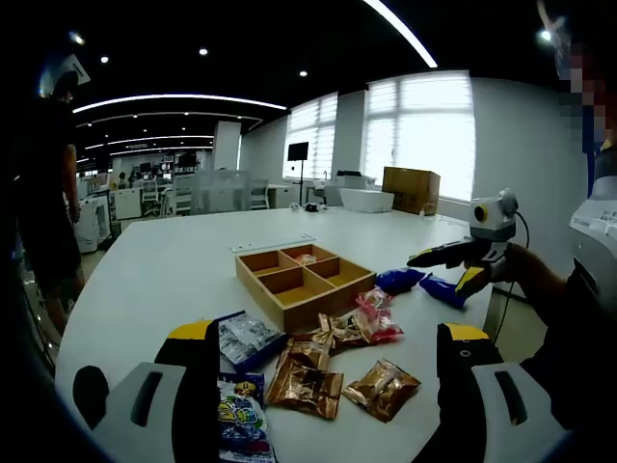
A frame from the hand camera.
A string stretched from the spot at (240, 195) to the spot at (191, 155) would measure 539 cm.
The range offset of the spot at (253, 141) beyond the spot at (182, 180) is 331 cm.
Of the spot at (240, 195) and the spot at (225, 362), nearest the camera position is the spot at (225, 362).
The spot at (187, 198) and the spot at (334, 359) differ in depth, and the closer of them is the spot at (334, 359).
The spot at (191, 155) sits 490 cm from the camera.
Taking depth into account, the spot at (334, 359) and the spot at (225, 362) are 14 cm apart.
